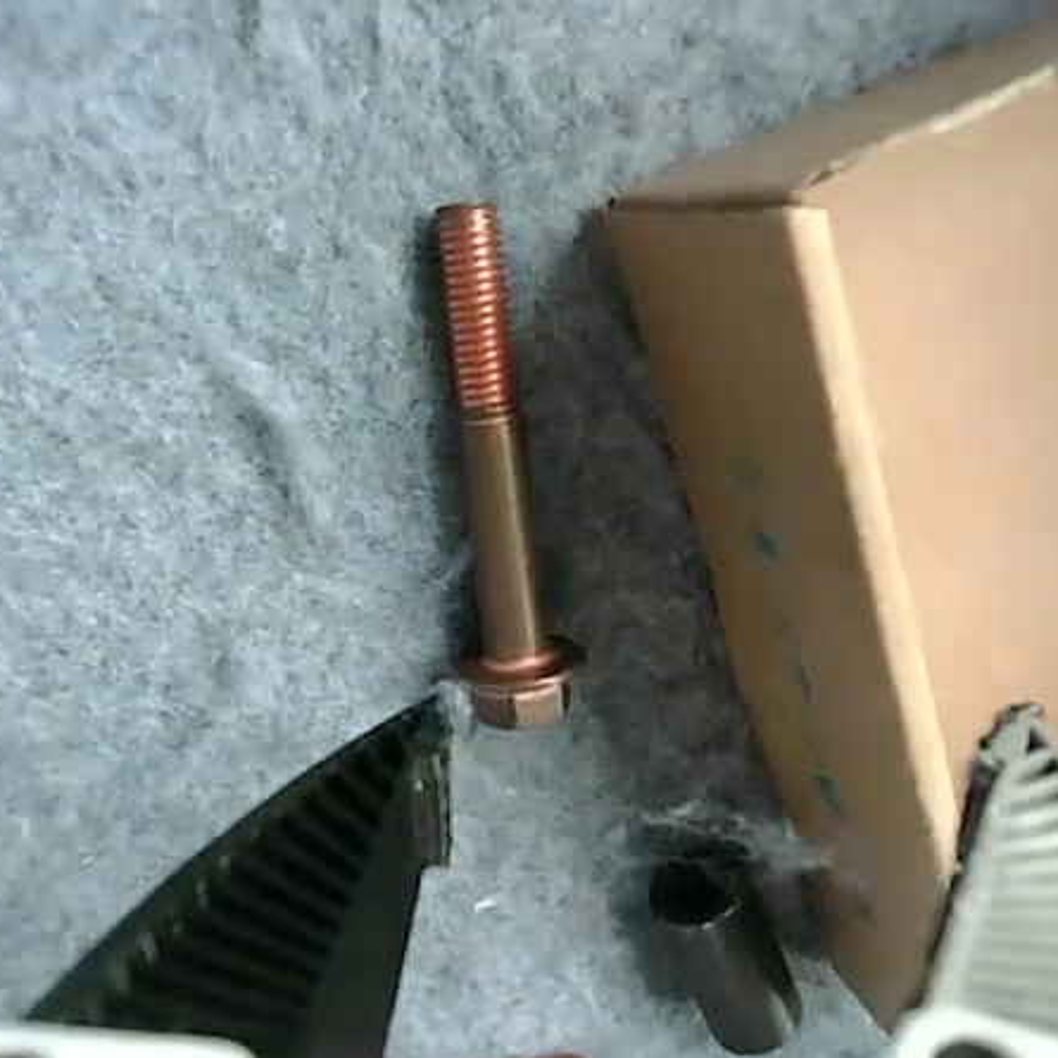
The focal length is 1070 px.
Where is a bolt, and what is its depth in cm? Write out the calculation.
Position in the image: (498, 476)
Opposite edges: (494, 207), (525, 727)
Size in the image = √((525 − 494)² + (727 − 207)²) = 521 px
Physical size ≈ 7.4 cm
Depth = focal length × physical size / size in the image = 1070 × 7.4 / 521 = 15.2 cm
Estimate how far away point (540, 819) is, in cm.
18.3
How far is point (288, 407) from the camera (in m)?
0.152
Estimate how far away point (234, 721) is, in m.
0.163
